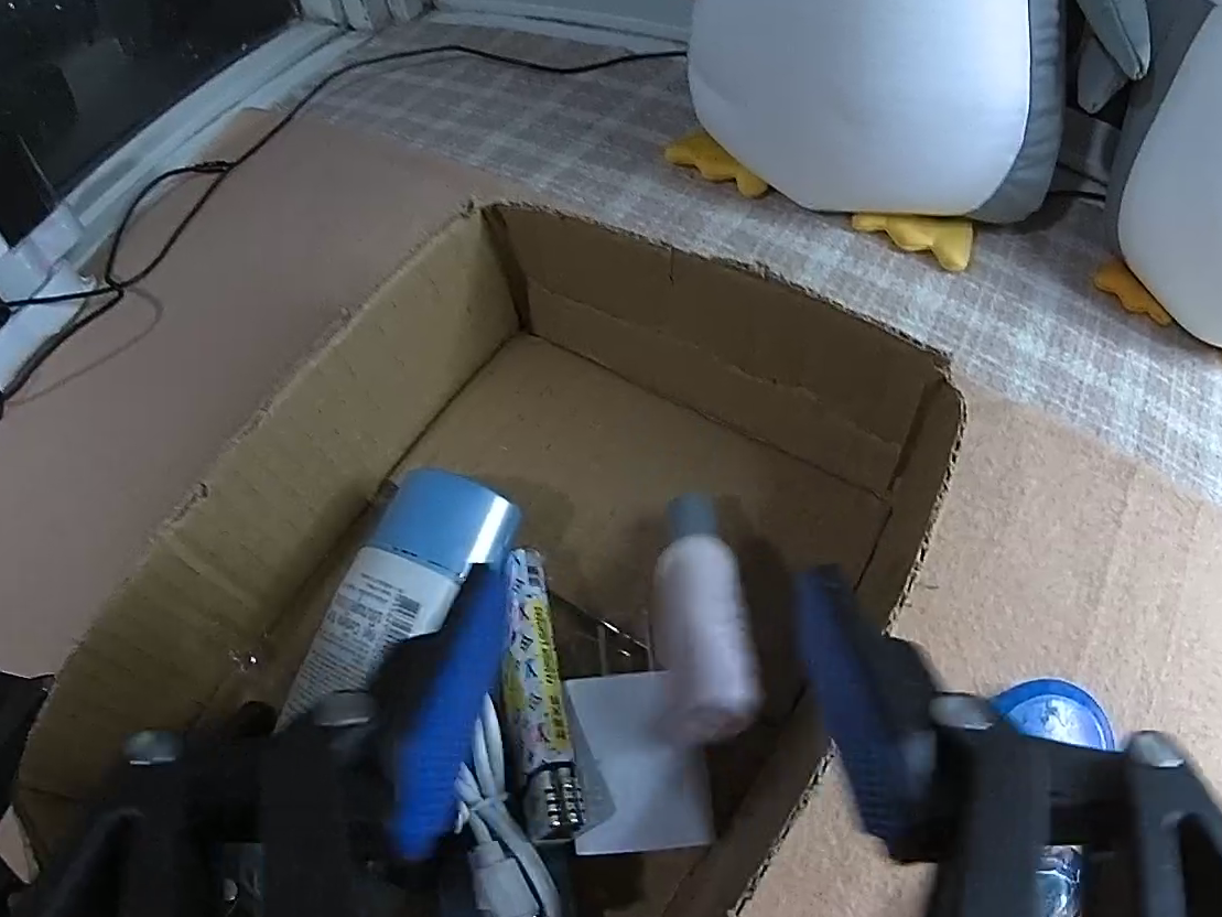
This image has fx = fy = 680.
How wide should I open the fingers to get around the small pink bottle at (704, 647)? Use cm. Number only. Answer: 2.6
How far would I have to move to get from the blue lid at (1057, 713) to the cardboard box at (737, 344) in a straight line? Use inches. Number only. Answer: 5.8
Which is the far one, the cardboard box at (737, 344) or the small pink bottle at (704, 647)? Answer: cardboard box
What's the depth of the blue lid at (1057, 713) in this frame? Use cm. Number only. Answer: 15.3
